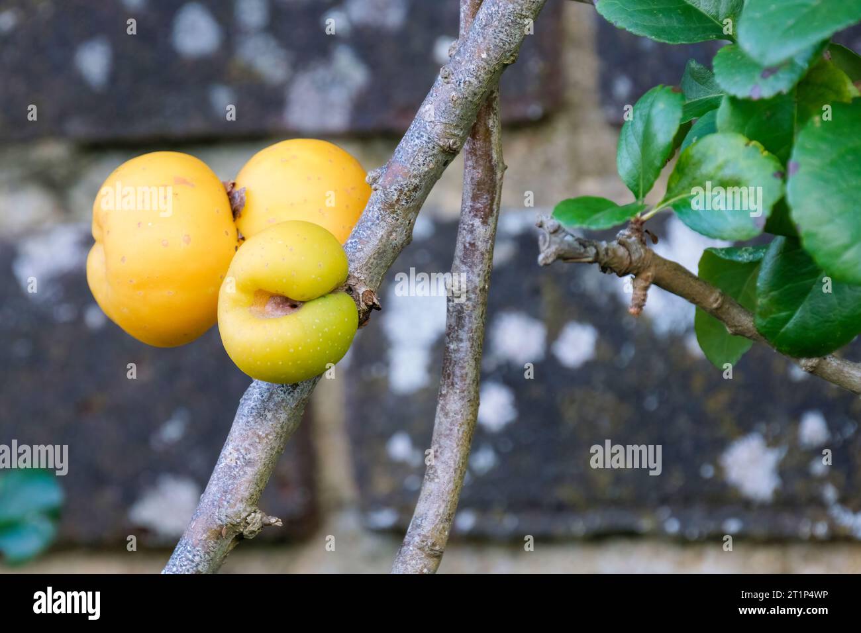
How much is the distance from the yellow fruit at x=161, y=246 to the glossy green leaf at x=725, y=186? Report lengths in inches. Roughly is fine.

About 5in, straight-line.

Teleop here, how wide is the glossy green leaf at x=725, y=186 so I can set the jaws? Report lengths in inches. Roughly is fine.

1in or so.

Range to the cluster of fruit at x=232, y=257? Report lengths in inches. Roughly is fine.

The cluster of fruit at x=232, y=257 sits about 13in away.

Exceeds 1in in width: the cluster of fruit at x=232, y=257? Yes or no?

yes

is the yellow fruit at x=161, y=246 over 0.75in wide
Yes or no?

yes

